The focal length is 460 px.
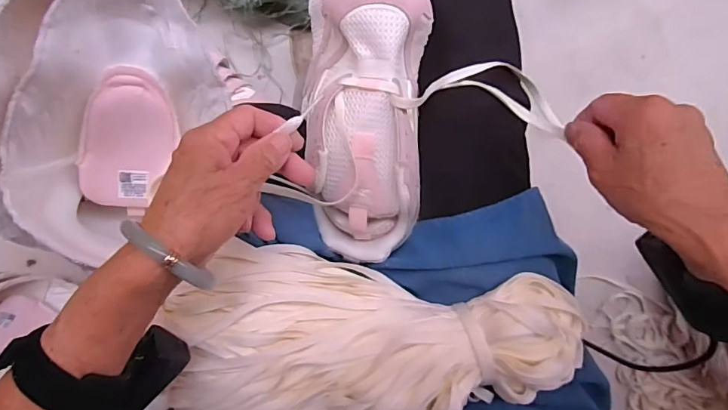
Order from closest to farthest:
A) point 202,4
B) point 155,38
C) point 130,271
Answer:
point 130,271, point 155,38, point 202,4

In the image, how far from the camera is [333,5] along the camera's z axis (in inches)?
14.57

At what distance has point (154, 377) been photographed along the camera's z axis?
0.956 feet

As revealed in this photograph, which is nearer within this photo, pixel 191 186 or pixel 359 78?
pixel 191 186

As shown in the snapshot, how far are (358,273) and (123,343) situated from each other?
20.2 cm

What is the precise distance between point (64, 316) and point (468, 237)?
285mm

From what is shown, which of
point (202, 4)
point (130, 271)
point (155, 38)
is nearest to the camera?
point (130, 271)

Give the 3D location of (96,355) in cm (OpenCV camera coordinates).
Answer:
(-14.7, 8.2, 23.8)

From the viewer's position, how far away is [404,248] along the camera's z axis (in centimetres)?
42.1

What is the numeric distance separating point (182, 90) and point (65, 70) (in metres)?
0.08

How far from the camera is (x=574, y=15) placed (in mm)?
739

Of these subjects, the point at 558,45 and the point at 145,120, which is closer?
the point at 145,120

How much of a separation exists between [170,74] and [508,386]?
1.101ft

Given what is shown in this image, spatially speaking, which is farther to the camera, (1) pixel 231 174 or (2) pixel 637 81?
(2) pixel 637 81

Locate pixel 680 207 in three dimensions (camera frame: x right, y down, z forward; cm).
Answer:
(17.3, 0.1, 28.3)

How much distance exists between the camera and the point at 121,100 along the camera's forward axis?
34.9 cm

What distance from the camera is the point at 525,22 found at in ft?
2.47

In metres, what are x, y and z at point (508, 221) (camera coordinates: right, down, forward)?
(0.113, 0.013, 0.390)

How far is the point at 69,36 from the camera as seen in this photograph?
294 millimetres

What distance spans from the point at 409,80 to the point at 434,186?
0.09 metres

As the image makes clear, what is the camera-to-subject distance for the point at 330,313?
0.35 metres

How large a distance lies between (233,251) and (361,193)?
0.11m

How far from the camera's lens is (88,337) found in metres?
0.23
